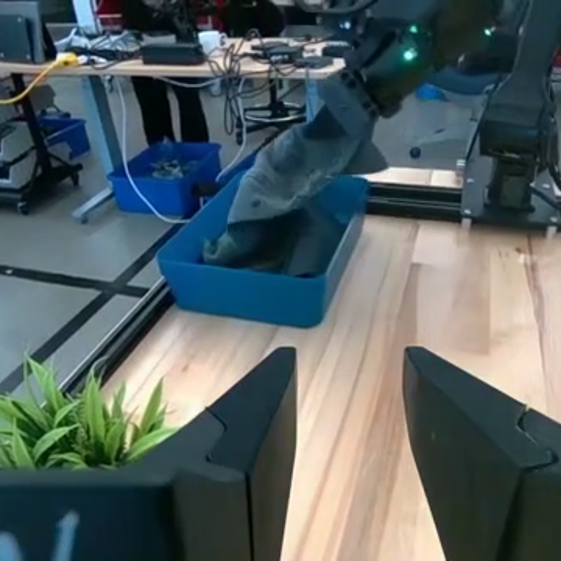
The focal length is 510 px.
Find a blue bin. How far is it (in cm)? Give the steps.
Location: (169, 195)
Edge pixels: (134, 179), (214, 179)
Span in the image = 214 - 134 = 80 px
Actual span ~ 40.2 cm
Distance from the camera = focal length * actual span / span in the image = 510 * 40.2 / 80 = 256.3 cm
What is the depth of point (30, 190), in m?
2.751
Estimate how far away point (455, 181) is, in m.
0.788
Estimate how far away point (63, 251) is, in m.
2.398
